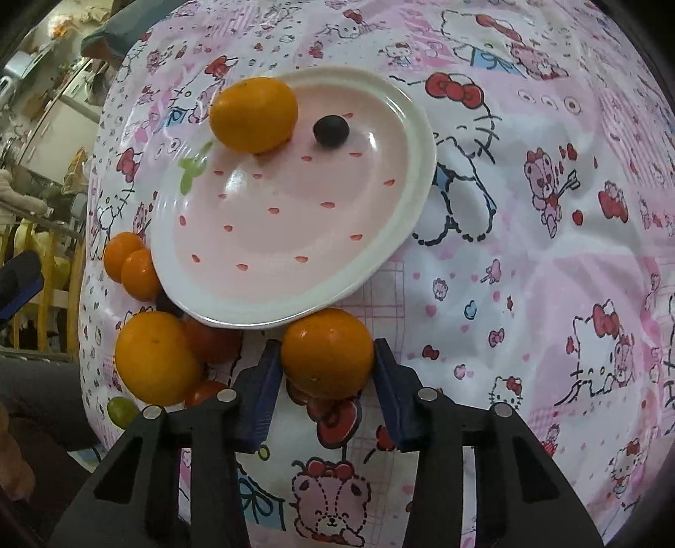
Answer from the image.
Input: In terms of actual physical length, which is longer, the orange at (x=327, y=349) or the blueberry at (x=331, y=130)?
Output: The orange
Input: In the image, to move the orange at (x=327, y=349) to the plate at (x=261, y=240), is the direction down or up?
Output: Up
Input: With respect to the camera, is the orange at (x=327, y=349) moved farther or closer when it's brought to the plate at (x=261, y=240)?
Output: Farther
Input: what move in the camera's directions, left/right, up/down and forward/back, gets the blueberry at (x=331, y=130) to where the plate at (x=261, y=240) is? Use centimetres. No need to be exact.
Output: 4 cm to the left / 7 cm down / 1 cm forward
